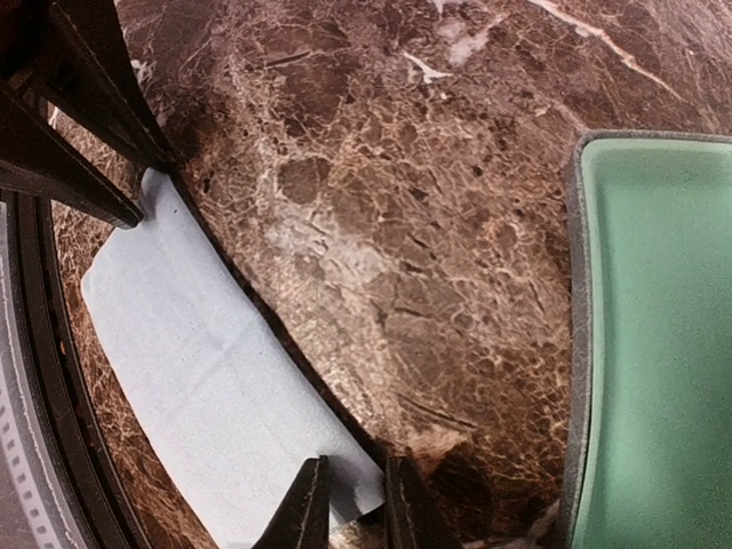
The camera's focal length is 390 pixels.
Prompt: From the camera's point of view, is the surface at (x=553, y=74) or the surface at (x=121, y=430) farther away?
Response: the surface at (x=121, y=430)

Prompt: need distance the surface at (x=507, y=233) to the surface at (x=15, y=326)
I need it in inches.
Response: 9.6 inches

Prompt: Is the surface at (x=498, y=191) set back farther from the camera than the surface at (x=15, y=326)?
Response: no

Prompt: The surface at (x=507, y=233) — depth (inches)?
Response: 3.7 inches

